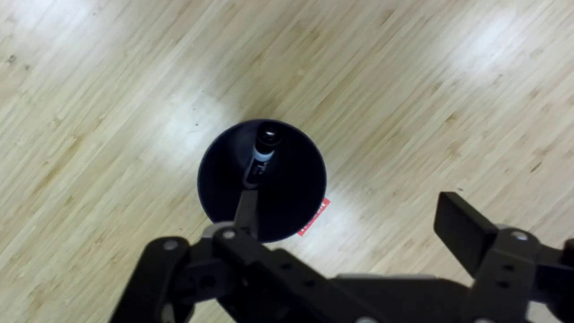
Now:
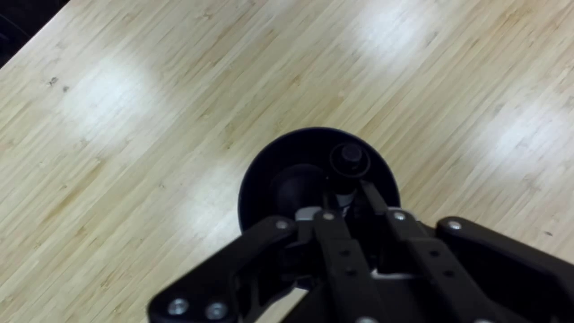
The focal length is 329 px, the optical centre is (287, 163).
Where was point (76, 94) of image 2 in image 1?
[40, 73]
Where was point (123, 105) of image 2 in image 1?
[90, 84]
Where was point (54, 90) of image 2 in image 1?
[15, 69]
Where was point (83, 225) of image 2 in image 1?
[71, 195]
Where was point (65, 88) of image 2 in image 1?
[27, 66]
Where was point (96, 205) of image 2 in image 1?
[80, 177]
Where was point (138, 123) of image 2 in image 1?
[108, 102]
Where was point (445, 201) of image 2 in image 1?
[384, 166]
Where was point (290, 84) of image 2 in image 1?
[253, 63]
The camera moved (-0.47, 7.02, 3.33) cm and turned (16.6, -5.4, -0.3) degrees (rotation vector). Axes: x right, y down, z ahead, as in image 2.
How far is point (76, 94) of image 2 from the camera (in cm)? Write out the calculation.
In image 1: (40, 73)
Lens distortion: small
With the camera's turn undone = (40, 73) rotated by (-16.6, 5.4, 0.3) degrees = (93, 172)
Parallax in y = 172 - 94 = 78 px
Pixels from centre = 172 - 163 = 9 px
Depth = (focal length × move down - pixels from centre × move ahead) / parallax = (329 × 7.02 - 9 × 3.33) / 78 = (2309.58 - 29.97) / 78 = 2279.61 / 78 = 29.2 cm
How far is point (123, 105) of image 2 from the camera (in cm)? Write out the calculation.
In image 1: (90, 84)
Lens distortion: small
With the camera's turn undone = (90, 84) rotated by (-16.6, 5.4, 0.3) degrees = (135, 181)
Parallax in y = 181 - 105 = 76 px
Pixels from centre = 181 - 163 = 18 px
Depth = (focal length × move down - pixels from centre × move ahead) / parallax = (329 × 7.02 - 18 × 3.33) / 76 = (2309.58 - 59.94) / 76 = 2249.64 / 76 = 29.6 cm
